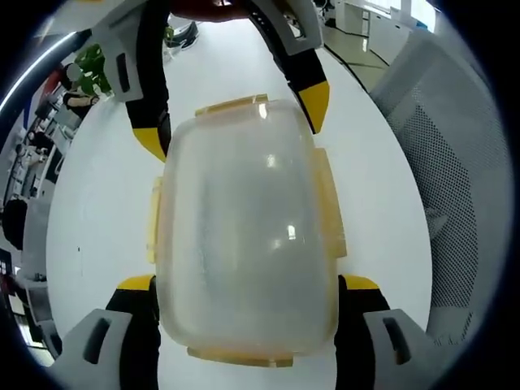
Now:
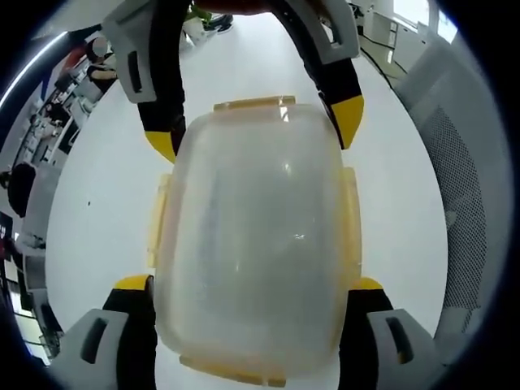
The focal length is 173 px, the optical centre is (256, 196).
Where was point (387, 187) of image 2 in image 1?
[356, 227]
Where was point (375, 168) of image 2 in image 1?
[342, 208]
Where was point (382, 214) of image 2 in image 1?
[348, 260]
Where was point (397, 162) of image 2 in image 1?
[370, 193]
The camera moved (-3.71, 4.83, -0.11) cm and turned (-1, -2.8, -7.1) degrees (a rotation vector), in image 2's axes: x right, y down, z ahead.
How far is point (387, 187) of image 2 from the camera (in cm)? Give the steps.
Match in image 1: (356, 227)
Lens distortion: too large to triangulate
Estimated depth ≈ 13.8 cm
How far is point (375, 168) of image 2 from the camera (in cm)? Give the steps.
Match in image 1: (342, 208)
Lens distortion: too large to triangulate
Estimated depth ≈ 14.7 cm
